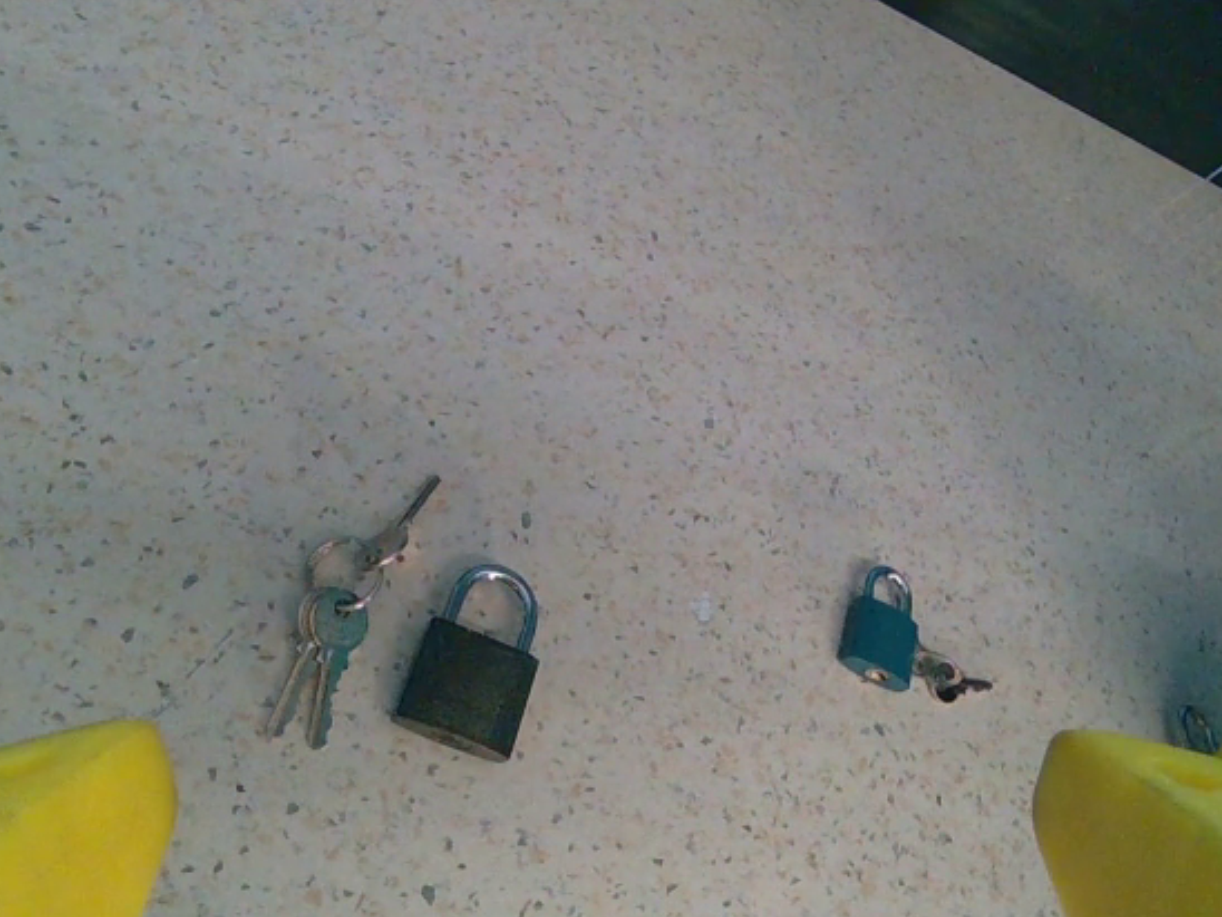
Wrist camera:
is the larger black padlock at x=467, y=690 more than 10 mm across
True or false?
true
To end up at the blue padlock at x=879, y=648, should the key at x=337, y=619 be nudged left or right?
right
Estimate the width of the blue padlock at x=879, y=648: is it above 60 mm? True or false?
false
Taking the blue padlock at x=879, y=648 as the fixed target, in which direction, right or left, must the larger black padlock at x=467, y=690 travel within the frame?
right
